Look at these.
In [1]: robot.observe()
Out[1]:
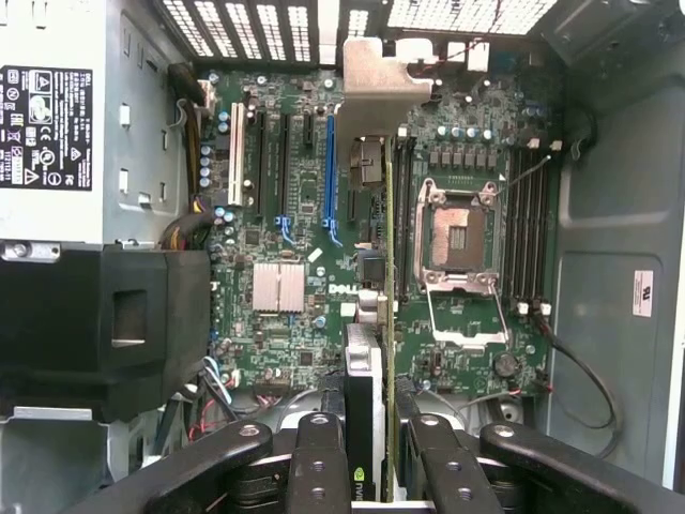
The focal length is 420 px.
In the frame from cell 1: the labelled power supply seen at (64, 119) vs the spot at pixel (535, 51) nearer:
The labelled power supply seen at (64, 119)
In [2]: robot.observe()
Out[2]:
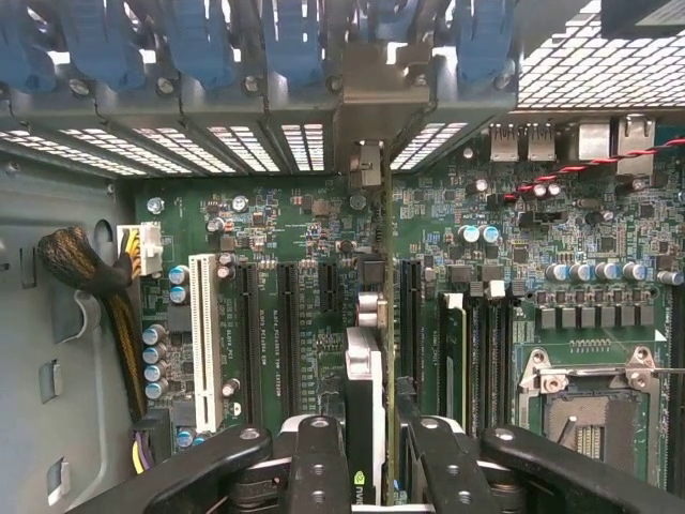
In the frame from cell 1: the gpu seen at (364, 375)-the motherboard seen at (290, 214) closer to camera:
The gpu
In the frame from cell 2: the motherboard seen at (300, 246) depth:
21 centimetres
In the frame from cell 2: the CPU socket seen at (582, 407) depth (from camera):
22 centimetres
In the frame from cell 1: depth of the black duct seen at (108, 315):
23 centimetres
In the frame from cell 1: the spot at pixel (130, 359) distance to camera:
24 centimetres
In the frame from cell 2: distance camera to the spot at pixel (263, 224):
21 centimetres
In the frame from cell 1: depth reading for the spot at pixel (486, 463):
9 centimetres
